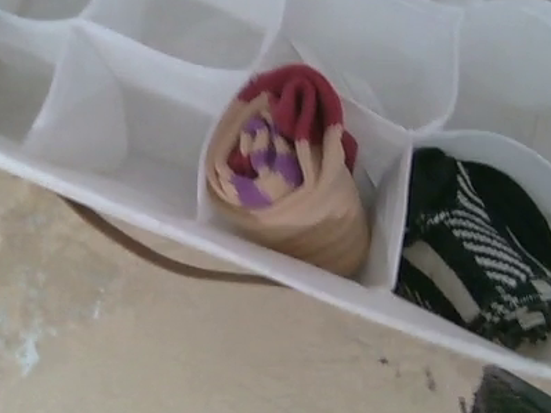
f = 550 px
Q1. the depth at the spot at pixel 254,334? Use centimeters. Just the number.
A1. 29.4

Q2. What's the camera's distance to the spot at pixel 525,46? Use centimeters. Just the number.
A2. 25.8

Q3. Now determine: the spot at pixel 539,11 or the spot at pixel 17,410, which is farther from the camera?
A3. spot at pixel 17,410

